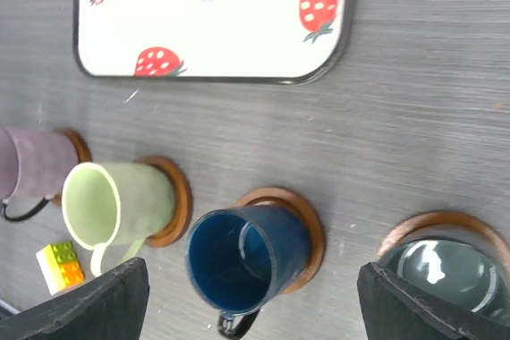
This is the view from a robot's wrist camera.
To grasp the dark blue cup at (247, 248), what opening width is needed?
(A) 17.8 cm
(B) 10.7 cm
B

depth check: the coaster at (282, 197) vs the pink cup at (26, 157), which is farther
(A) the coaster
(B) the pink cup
B

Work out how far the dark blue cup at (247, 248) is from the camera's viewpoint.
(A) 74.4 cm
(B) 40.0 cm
B

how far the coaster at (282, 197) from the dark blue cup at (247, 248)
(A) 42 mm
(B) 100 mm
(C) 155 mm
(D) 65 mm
D

